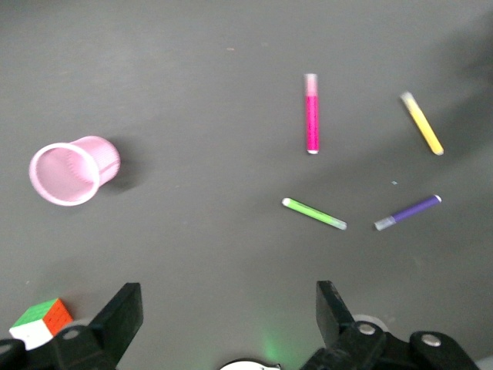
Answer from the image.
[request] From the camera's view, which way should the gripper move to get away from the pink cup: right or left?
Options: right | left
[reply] right
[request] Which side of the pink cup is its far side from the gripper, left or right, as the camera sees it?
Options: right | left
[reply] left
